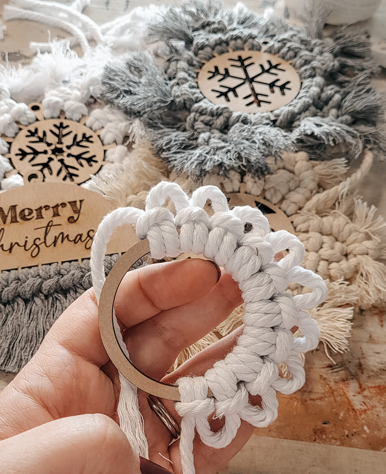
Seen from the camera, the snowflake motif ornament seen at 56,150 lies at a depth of 373 millimeters.
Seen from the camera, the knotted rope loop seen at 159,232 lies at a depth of 245 millimeters.
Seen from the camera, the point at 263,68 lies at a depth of 408 millimeters.
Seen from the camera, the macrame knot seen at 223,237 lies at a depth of 248 millimeters.
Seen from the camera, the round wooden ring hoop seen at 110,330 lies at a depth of 251 millimeters.
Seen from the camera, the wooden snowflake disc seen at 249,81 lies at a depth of 400 millimeters.
